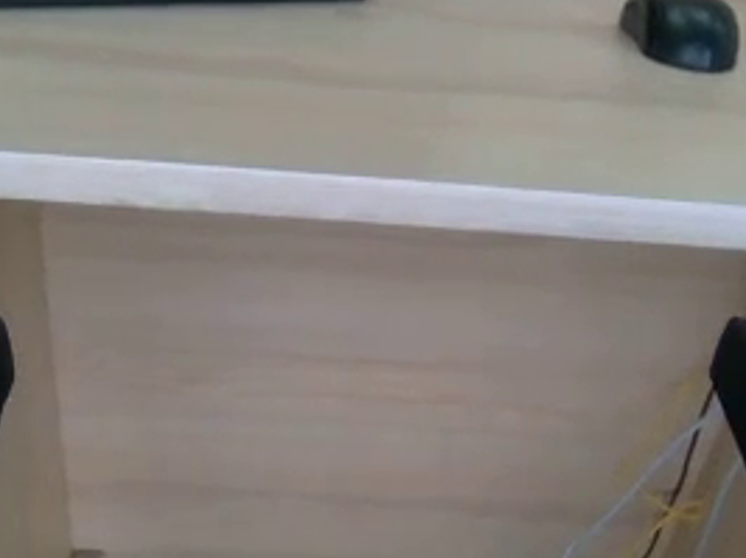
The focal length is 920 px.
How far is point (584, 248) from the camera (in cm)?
87.4
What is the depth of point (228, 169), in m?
0.36
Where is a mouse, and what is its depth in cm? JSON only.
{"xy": [680, 21], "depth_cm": 48.5}
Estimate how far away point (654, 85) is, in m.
0.46
